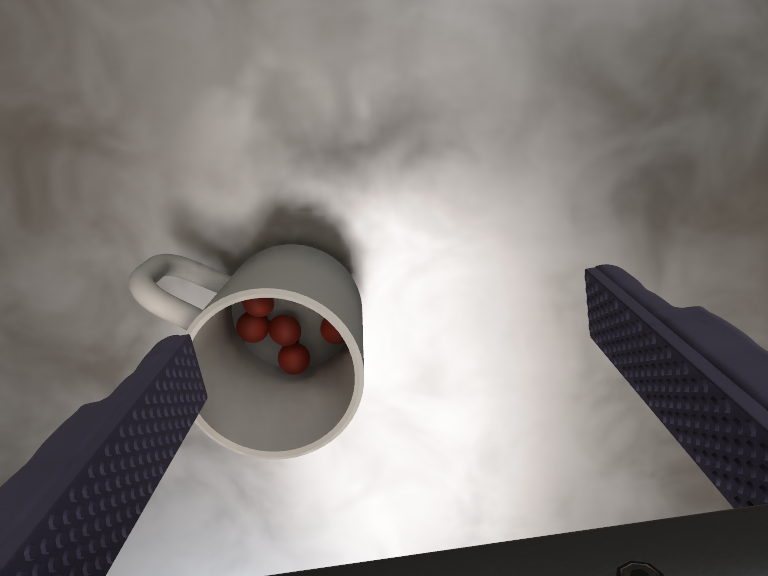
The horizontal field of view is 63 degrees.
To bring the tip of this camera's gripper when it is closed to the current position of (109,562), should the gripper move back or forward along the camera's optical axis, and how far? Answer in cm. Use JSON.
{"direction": "back", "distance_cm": 7.0}

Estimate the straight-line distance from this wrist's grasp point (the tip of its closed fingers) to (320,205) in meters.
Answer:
0.148

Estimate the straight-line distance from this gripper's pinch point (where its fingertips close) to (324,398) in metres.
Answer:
0.118

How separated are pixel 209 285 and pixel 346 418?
0.345ft

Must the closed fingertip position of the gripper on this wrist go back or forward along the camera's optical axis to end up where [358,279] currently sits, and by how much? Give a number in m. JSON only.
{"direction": "forward", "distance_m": 0.144}

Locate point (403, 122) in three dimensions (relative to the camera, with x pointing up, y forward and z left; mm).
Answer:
(86, 327, -10)

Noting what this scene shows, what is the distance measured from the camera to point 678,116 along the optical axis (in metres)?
0.328

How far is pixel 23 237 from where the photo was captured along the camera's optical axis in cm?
34.1

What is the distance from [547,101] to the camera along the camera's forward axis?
325 millimetres

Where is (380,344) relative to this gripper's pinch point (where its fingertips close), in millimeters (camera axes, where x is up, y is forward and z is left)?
(-17, 155, 4)

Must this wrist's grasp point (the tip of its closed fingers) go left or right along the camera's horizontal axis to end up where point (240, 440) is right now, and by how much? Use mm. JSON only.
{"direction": "left", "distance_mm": 66}

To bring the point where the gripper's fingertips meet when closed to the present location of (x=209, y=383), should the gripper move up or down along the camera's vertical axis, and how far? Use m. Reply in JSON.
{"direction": "down", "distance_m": 0.029}

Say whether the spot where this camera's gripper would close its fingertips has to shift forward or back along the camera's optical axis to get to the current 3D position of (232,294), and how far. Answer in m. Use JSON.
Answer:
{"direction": "forward", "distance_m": 0.050}

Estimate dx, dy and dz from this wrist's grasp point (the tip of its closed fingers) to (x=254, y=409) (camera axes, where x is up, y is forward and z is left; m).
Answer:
(-0.044, 0.102, 0.065)

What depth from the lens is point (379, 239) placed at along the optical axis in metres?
0.345

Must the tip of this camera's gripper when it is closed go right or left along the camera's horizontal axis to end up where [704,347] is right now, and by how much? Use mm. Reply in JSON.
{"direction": "right", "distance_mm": 66}

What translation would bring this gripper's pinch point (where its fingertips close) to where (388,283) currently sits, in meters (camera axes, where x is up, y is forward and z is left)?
(0.018, 0.145, 0.000)

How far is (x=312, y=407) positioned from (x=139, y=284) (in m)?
0.101

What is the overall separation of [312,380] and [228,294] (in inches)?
3.83

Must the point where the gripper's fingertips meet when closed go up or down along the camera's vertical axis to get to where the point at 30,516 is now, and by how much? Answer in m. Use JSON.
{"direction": "down", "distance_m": 0.027}
